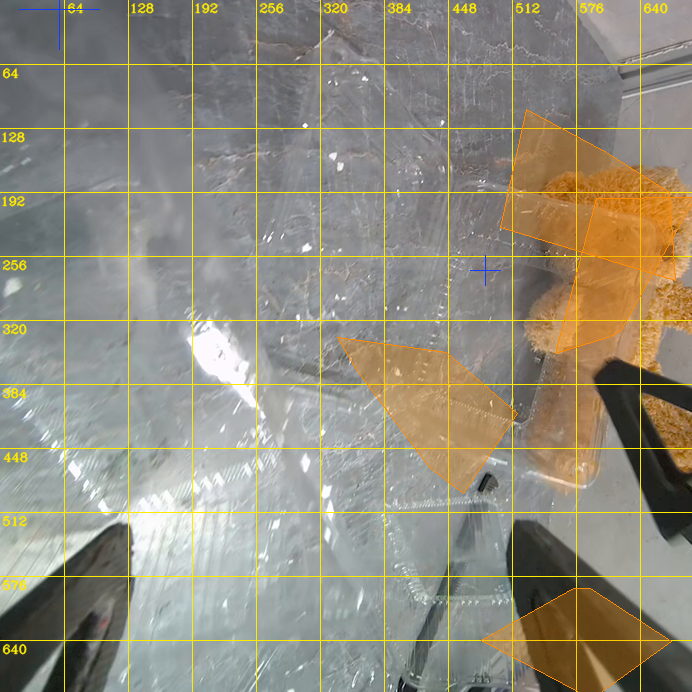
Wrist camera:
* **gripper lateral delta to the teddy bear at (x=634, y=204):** Right by 0.29m
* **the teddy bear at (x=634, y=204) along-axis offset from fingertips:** 0.30m
